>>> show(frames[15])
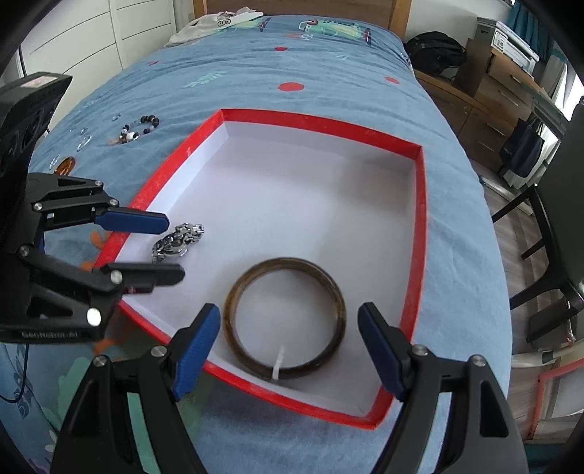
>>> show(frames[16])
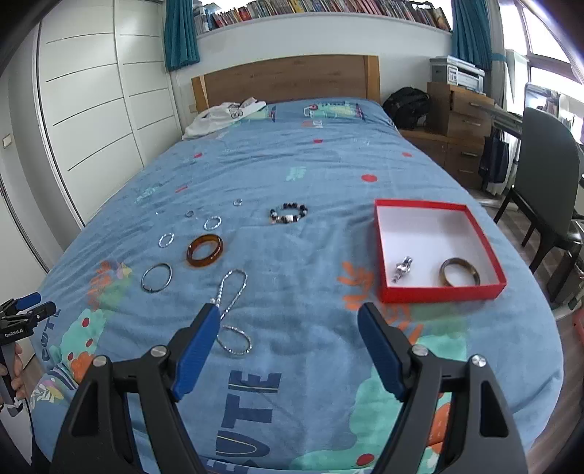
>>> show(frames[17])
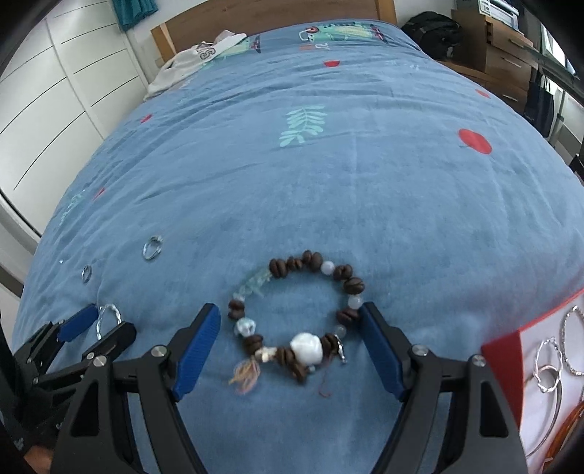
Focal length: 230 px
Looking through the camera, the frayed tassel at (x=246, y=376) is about 99 mm away.
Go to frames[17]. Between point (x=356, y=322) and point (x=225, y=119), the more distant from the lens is point (x=225, y=119).
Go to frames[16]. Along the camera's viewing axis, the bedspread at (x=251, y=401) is 202 mm out.
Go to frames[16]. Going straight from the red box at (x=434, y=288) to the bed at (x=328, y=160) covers 538 mm.
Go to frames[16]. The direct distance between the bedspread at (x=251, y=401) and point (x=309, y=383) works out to 68 mm.
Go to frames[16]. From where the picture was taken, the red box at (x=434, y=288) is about 242 mm away.
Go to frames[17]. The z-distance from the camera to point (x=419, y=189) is 142 mm.
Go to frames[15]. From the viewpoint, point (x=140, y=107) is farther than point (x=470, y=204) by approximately 99 mm.
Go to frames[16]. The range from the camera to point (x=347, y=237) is 379 mm.
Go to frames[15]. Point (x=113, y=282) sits 87 mm from the camera.
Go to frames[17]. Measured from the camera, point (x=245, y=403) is 91 mm away.
